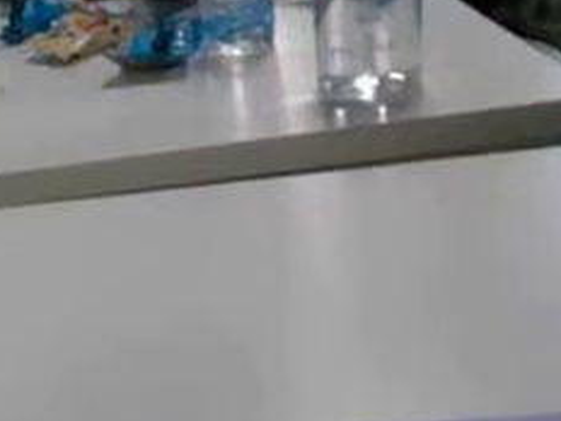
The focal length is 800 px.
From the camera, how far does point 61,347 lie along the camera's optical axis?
31.0 centimetres

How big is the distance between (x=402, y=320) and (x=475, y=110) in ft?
0.743

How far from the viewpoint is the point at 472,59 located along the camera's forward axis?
0.597 m

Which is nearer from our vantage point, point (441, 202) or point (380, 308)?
point (380, 308)

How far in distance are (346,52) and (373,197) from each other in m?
0.147

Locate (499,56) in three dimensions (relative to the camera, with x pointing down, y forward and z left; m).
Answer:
(-0.106, 0.596, -0.151)

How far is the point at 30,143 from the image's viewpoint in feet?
1.730

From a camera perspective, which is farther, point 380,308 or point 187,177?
point 187,177

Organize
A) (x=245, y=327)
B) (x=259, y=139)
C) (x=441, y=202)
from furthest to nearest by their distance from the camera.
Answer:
1. (x=259, y=139)
2. (x=441, y=202)
3. (x=245, y=327)

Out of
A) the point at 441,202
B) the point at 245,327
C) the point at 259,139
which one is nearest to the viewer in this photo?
the point at 245,327

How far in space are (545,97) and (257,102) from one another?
18.0 centimetres

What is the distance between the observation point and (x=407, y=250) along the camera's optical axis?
1.187ft

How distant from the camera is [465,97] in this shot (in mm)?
523

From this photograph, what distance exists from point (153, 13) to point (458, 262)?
51.7 centimetres

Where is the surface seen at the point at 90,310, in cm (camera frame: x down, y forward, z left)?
(4.3, 33.3, 8.2)

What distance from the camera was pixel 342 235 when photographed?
378 millimetres

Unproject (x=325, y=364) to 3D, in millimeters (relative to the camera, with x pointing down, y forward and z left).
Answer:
(56, 290, -16)

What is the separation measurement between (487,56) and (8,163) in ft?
1.121

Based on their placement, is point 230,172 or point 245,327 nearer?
point 245,327

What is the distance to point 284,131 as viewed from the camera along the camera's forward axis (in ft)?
1.645

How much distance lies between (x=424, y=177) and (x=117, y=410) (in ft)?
0.719

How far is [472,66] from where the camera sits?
0.579 meters

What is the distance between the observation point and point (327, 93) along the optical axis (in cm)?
54.9
